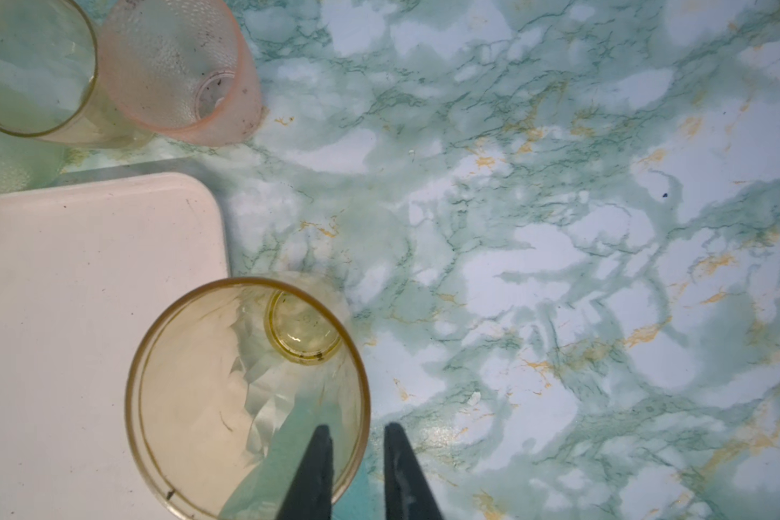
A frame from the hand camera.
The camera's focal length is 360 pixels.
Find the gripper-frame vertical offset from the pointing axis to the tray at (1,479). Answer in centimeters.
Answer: 17.3 down
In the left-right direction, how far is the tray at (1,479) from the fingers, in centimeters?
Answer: 25.0 left
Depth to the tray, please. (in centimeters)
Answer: 26.1
